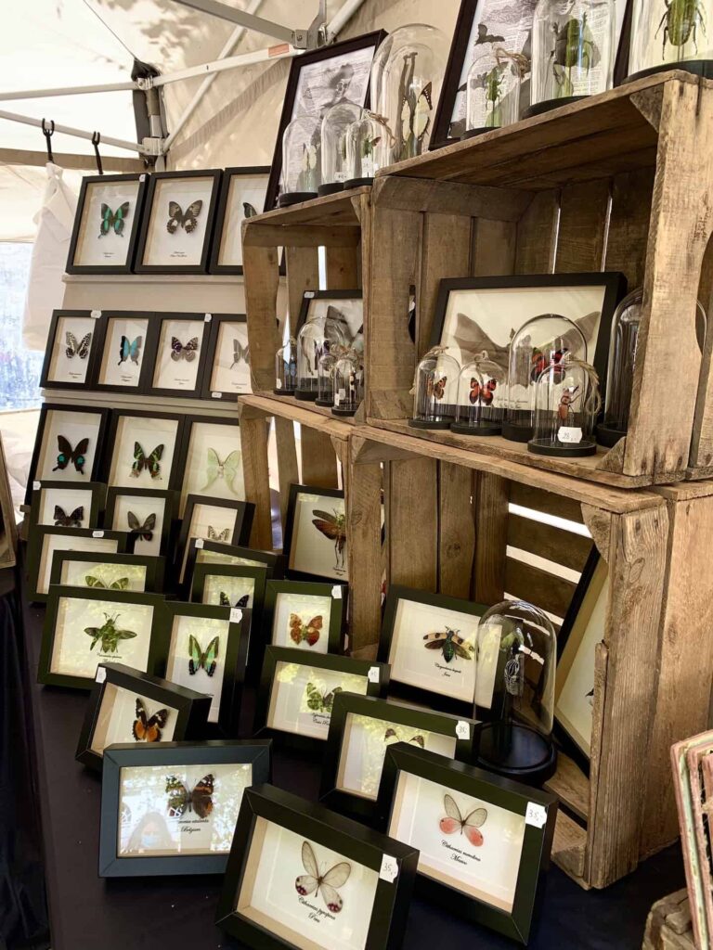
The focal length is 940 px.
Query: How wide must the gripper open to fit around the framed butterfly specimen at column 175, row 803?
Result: 20.3 cm.
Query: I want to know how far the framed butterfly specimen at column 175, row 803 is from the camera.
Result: 94.9 cm.
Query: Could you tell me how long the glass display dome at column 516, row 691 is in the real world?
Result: 21.2 cm.
